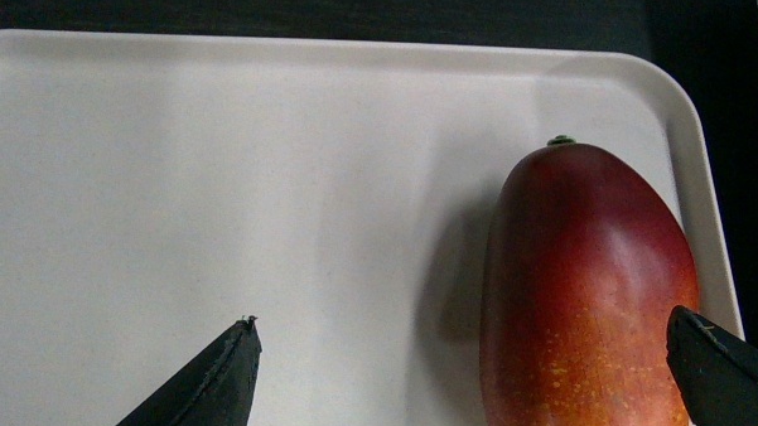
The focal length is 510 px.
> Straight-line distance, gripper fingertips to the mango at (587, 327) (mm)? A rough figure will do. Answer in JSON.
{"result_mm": 45}
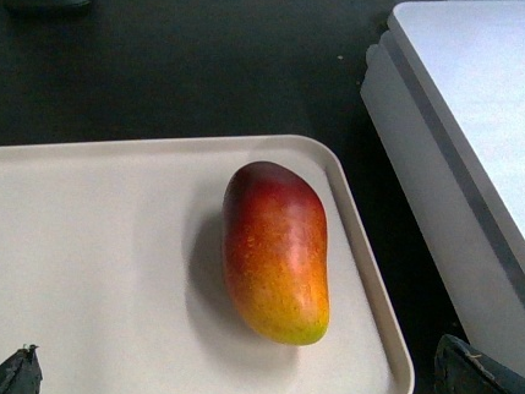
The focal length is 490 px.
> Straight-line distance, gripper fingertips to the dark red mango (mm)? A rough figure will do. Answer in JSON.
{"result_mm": 166}
